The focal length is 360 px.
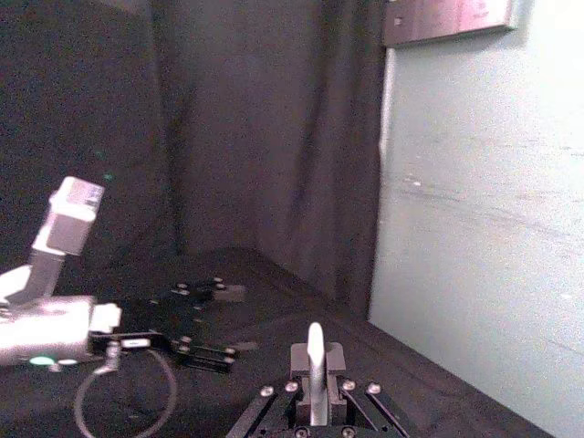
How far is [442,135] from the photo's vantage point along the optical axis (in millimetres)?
750

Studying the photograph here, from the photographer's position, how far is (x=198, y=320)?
36.0 cm

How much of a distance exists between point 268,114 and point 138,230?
1.239 feet

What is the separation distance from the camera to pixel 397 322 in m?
0.911

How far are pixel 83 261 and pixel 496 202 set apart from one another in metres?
0.822

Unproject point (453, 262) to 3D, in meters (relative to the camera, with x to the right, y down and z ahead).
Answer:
(0.347, 0.092, 0.765)

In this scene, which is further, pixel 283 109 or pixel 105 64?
pixel 283 109

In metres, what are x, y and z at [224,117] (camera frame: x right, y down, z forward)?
(-0.143, -0.220, 0.770)

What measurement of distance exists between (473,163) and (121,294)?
0.714 meters

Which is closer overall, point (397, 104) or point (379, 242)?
point (397, 104)

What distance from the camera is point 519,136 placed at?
63.2 centimetres

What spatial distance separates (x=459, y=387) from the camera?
437 mm

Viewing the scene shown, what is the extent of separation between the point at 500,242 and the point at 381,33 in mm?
506

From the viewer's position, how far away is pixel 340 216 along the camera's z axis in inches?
35.43

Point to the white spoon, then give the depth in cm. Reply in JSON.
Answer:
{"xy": [315, 360], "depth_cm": 14.5}

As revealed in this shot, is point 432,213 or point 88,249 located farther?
point 432,213

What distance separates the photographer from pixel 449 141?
0.739m

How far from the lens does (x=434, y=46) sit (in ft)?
2.403
